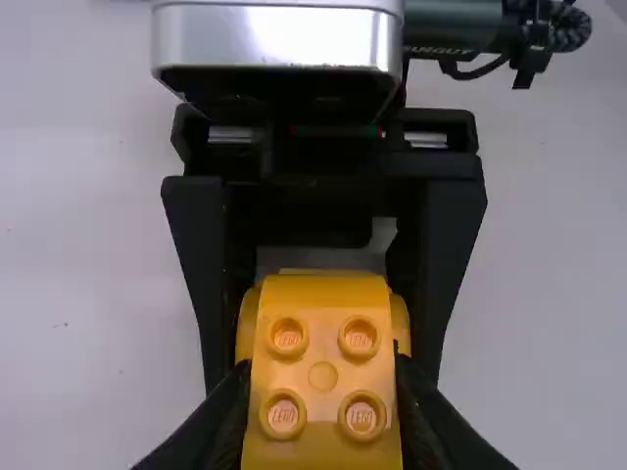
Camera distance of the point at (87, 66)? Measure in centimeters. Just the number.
27.2
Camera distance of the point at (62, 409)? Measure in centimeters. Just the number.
13.4
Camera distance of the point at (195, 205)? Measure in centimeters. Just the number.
11.4
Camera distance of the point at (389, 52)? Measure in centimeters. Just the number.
6.0
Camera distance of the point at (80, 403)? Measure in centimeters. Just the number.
13.6
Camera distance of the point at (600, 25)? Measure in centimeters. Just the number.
33.5
